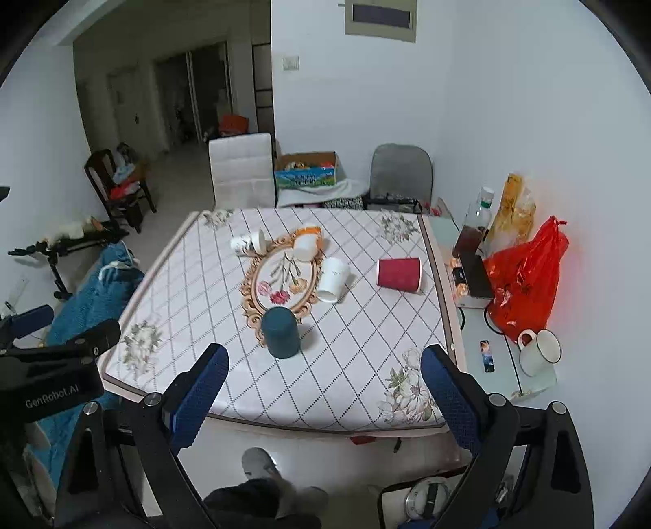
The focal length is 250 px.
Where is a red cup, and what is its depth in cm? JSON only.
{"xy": [398, 274], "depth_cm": 63.6}
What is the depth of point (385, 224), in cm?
89.0
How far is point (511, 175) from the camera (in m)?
0.588
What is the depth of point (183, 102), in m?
3.525
